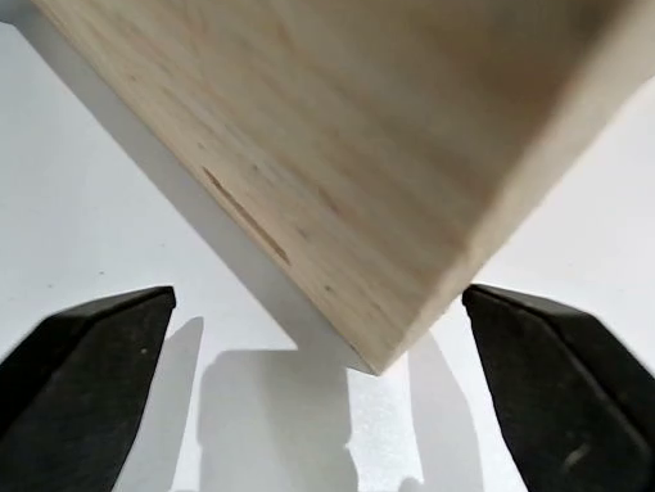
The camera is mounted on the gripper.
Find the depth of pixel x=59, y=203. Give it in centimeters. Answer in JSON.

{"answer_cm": 14.6}

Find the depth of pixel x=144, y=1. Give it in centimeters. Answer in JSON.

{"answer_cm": 9.0}

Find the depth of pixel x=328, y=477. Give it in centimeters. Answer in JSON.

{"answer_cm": 10.5}

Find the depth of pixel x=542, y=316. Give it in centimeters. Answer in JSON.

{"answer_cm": 6.9}

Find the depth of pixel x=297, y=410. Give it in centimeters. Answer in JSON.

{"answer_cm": 11.3}

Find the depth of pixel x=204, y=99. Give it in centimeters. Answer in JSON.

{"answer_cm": 9.5}

